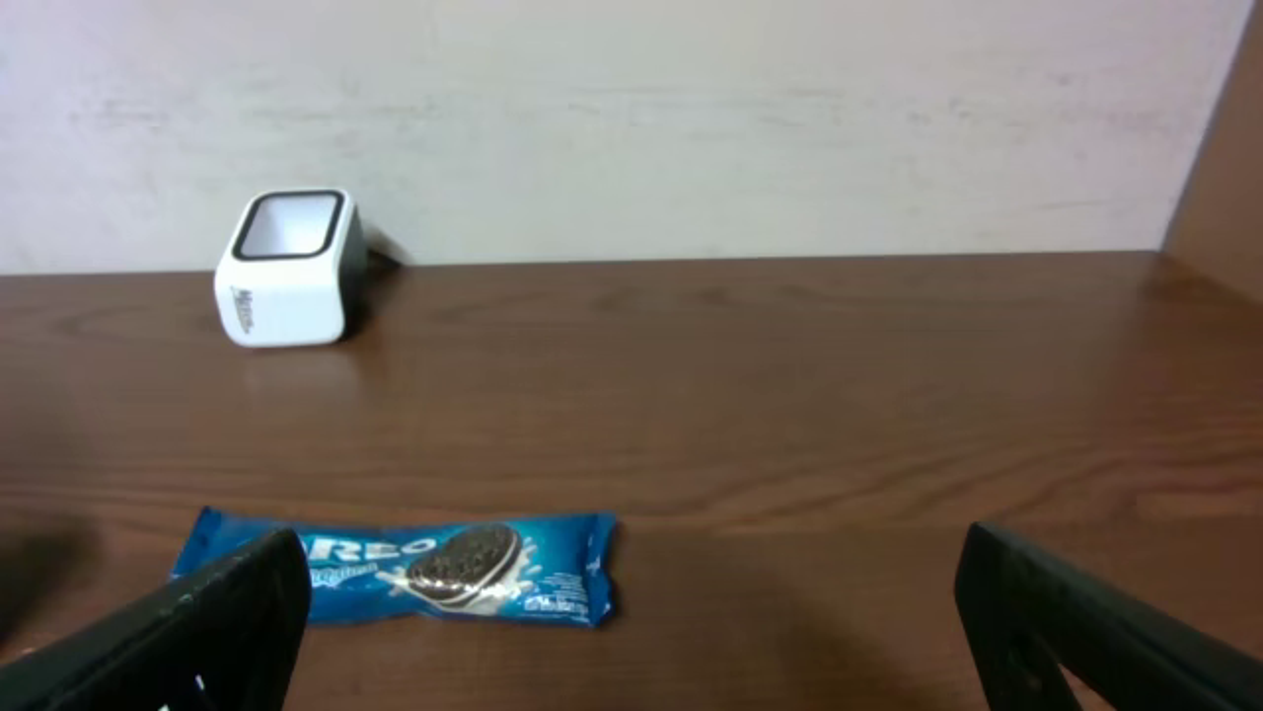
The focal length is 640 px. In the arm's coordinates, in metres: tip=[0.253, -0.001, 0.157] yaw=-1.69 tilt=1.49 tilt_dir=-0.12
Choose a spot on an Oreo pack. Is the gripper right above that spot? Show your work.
Oreo pack: at (405, 563)
Spot straight below the gripper: below the image
Error right in the image ~ -0.102 m
Error up in the image ~ 0.134 m
Image right, in the arm's axes = (cos(yaw), sin(yaw)) = (cos(-1.69), sin(-1.69)) = (-0.119, -0.993)
Image up, in the arm's axes = (-sin(yaw), cos(yaw)) = (0.993, -0.119)
Move = error right * image right + error up * image up = -0.102 * (-0.119, -0.993) + 0.134 * (0.993, -0.119) = (0.145, 0.085) m
Goal = tip + move = (0.253, -0.001) + (0.145, 0.085) = (0.398, 0.084) m
Length of the move = sqrt(0.145**2 + 0.085**2) = 0.168 m
Lined up (within 0.02 m)? 0.168 >= 0.02, so no
